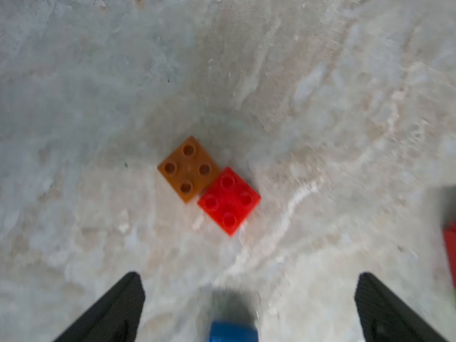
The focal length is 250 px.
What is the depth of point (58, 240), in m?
0.18
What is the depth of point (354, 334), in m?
0.17
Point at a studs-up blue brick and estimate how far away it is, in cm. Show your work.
Location: (232, 340)
Edge pixels: (209, 339), (257, 339)
Size in pixels = 257 - 209 = 48 px
True size ≈ 3.1 cm
Depth = focal length * true size / size in pixels = 250 * 3.1 / 48 = 16.1 cm
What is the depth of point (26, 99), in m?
0.20
